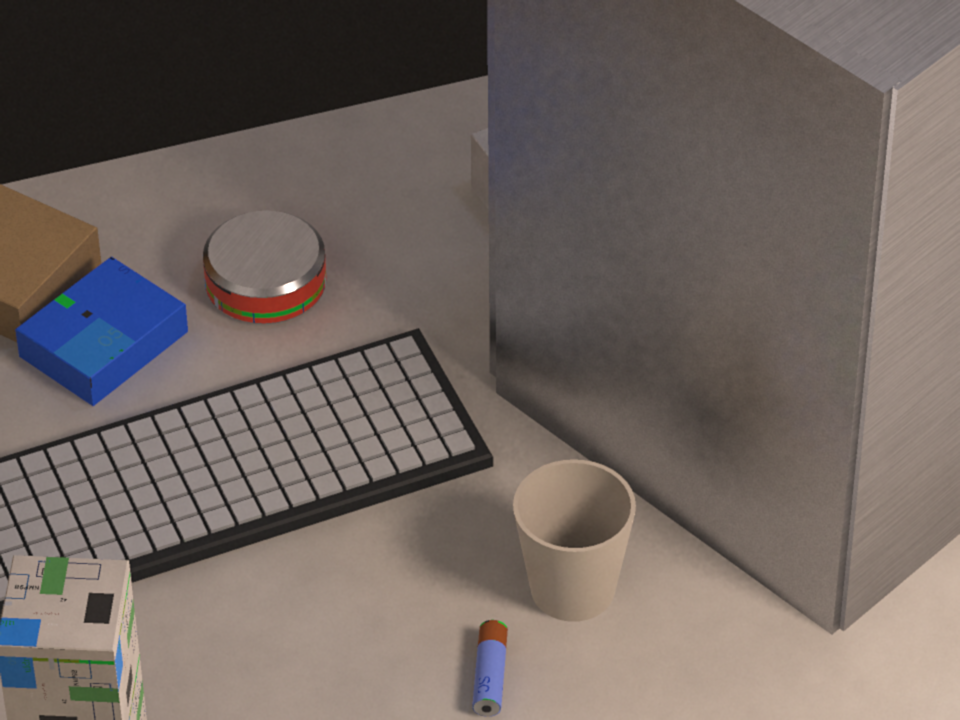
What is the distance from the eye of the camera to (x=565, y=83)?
2.323 m

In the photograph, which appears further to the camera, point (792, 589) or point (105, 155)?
point (105, 155)

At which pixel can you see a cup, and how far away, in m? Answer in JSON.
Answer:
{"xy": [573, 536], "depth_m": 2.471}

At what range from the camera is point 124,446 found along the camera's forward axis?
253.7cm

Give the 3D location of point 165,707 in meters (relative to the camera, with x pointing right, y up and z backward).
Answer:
(-0.199, -0.220, -2.403)

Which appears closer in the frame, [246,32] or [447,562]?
[447,562]

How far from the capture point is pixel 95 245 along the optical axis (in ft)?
8.714

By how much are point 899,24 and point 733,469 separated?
0.390 meters

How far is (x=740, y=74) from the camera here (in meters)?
2.186

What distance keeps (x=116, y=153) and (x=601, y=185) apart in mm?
956

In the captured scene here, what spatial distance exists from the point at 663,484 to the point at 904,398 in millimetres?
228

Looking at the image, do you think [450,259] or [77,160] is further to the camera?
[77,160]

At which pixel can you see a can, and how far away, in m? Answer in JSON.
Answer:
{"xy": [264, 267], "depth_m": 2.623}

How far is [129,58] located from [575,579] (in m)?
0.915

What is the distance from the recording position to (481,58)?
3.284 metres

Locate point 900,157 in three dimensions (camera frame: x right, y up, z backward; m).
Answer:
(0.238, 0.115, -2.145)

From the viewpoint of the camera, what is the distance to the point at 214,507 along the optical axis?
2498mm

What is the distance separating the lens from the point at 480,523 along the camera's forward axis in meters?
2.507

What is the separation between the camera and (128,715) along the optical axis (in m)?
2.248
